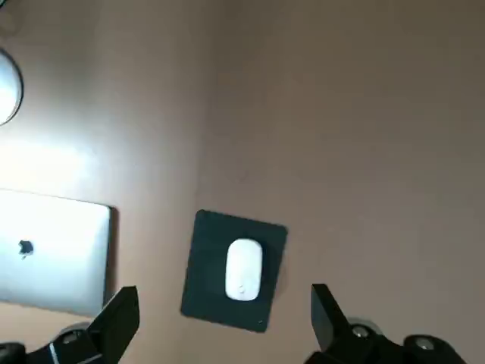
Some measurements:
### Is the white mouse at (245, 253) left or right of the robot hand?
right

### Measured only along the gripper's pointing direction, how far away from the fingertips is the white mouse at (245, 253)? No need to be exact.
321 millimeters

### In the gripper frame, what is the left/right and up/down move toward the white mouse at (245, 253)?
10 millimeters right, 99 millimeters down

